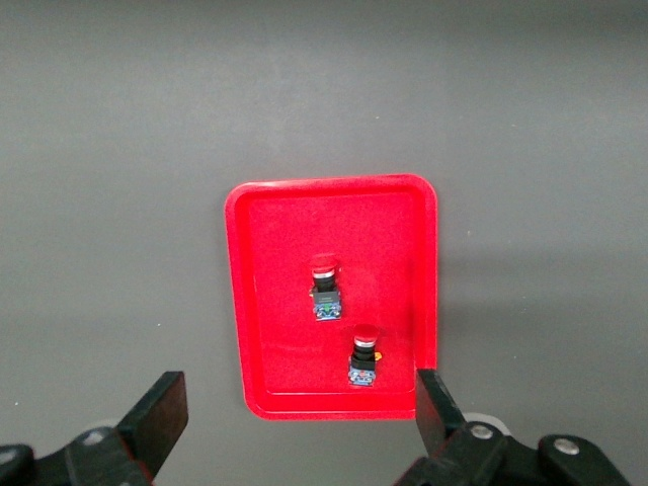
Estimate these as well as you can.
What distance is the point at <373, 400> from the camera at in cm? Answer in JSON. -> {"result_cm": 55.7}
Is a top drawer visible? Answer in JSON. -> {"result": false}
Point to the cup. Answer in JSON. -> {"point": null}
